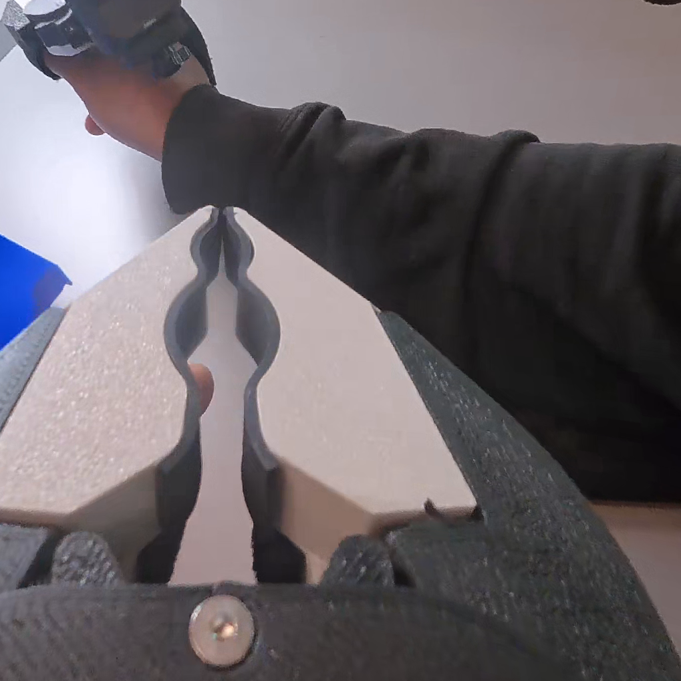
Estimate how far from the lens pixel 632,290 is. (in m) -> 0.245 m
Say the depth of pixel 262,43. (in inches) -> 16.2 in
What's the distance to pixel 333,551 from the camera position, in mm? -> 76 mm
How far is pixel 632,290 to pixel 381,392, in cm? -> 19.4 cm
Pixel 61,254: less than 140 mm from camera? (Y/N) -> N
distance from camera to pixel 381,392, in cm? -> 8.5 cm
